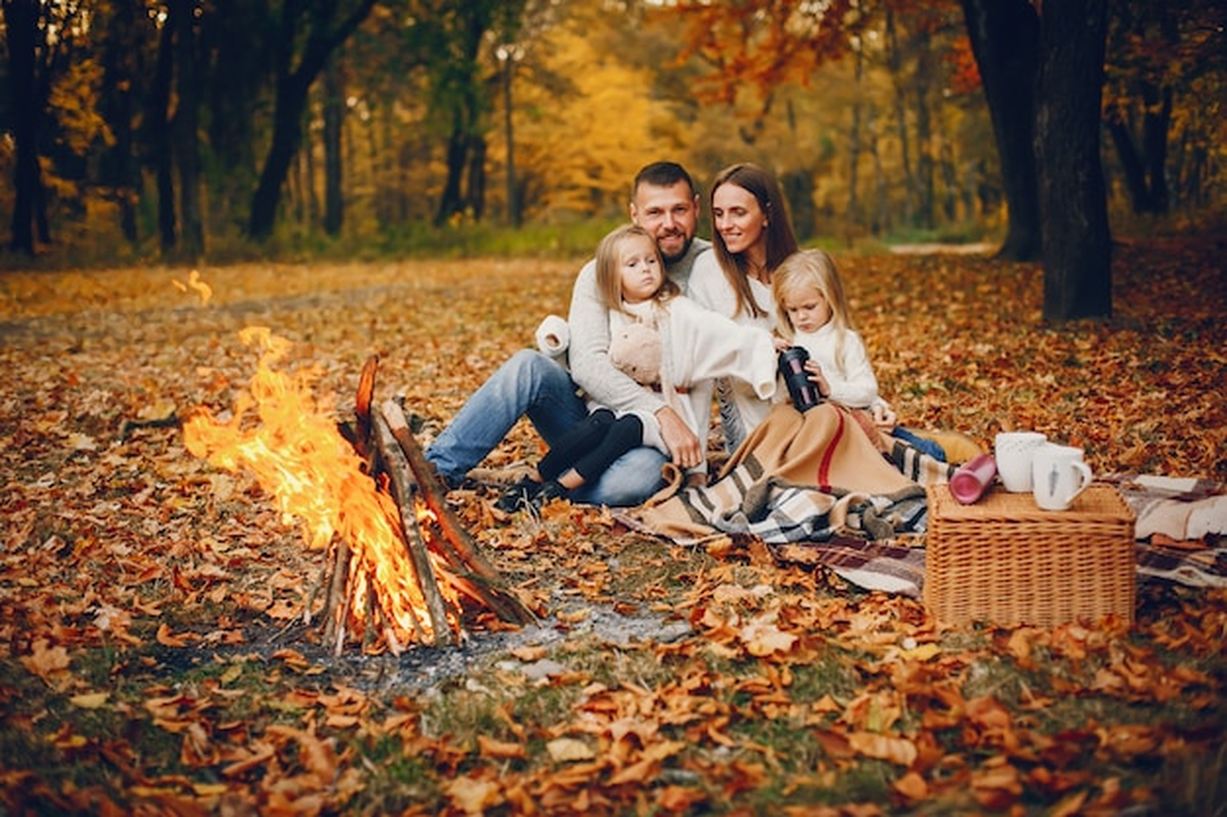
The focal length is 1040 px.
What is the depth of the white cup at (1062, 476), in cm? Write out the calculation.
Endpoints: (1060, 444), (1060, 511)
Physical size ≈ 21.5 cm
Apparent size = 511 − 444 = 67 px
Distance = focal length × physical size / apparent size = 1040 × 21.5 / 67 = 333.7 cm
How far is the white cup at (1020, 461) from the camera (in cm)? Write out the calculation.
Endpoints: (1020, 431), (1020, 492)
Physical size ≈ 21.0 cm
Apparent size = 492 − 431 = 61 px
Distance = focal length × physical size / apparent size = 1040 × 21.0 / 61 = 358.0 cm
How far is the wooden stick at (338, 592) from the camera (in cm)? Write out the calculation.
Endpoints: (342, 541), (329, 644)
Physical size ≈ 35.8 cm
Apparent size = √((342 − 329)² + (644 − 541)²) = 104 px
Distance = focal length × physical size / apparent size = 1040 × 35.8 / 104 = 358.0 cm
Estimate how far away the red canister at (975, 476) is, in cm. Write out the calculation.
Endpoints: (950, 493), (996, 466)
Physical size ≈ 18.1 cm
Apparent size = √((996 − 950)² + (493 − 466)²) = 53 px
Distance = focal length × physical size / apparent size = 1040 × 18.1 / 53 = 355.2 cm
